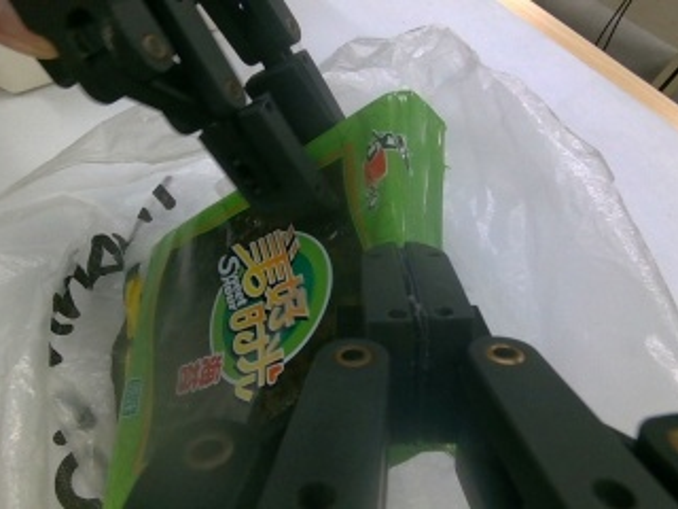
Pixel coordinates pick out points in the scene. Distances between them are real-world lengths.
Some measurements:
The estimated distance from the point at (670, 372) to the point at (255, 321) is 23.4 cm.
The point at (621, 138) lies at a distance from the point at (526, 247) of about 13.5 cm.
Checking the point at (255, 321) against the point at (526, 247), the one with less depth is the point at (255, 321).
The point at (270, 187) appears at a camera distance of 12.5 cm.
